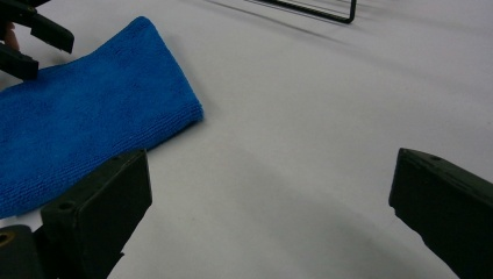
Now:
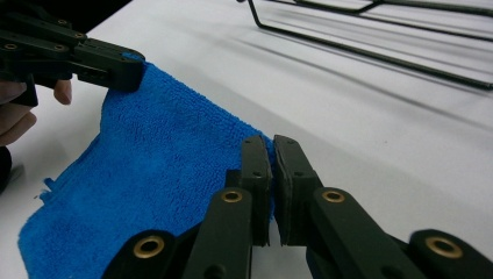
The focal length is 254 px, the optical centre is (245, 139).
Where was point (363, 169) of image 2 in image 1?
[264, 65]
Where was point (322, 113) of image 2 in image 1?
[246, 38]
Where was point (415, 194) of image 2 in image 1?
[290, 75]
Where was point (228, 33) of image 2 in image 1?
out of view
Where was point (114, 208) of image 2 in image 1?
[85, 93]
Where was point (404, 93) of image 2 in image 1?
[300, 26]
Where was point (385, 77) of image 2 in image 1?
[292, 18]
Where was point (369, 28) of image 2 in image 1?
out of view
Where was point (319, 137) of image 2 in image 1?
[240, 51]
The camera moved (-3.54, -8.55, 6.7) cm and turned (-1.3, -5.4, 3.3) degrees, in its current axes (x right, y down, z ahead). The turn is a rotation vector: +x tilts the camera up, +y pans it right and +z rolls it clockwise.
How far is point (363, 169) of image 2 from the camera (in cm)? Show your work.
Match in image 1: (264, 65)
Lens distortion: small
With the camera's turn undone = (264, 65) rotated by (1.3, 5.4, -3.3) degrees = (284, 56)
Disparity in y = 56 − 169 = -113 px
Pixels from centre = 56 − 139 = -83 px
Depth = (focal length × move down − pixels from centre × move ahead) ÷ disparity = (254 × (-8.55) − (-83) × 6.7) ÷ (-113) = (-2171.7 − (-556.1)) ÷ (-113) = -1615.6 ÷ (-113) = 14.3 cm
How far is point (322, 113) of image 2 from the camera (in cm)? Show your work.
Match in image 1: (246, 38)
Lens distortion: small
With the camera's turn undone = (246, 38) rotated by (1.3, 5.4, -3.3) degrees = (264, 30)
Disparity in y = 30 − 113 = -83 px
Pixels from centre = 30 − 139 = -109 px
Depth = (focal length × move down − pixels from centre × move ahead) ÷ disparity = (254 × (-8.55) − (-109) × 6.7) ÷ (-83) = (-2171.7 − (-730.3)) ÷ (-83) = -1441.4 ÷ (-83) = 17.4 cm
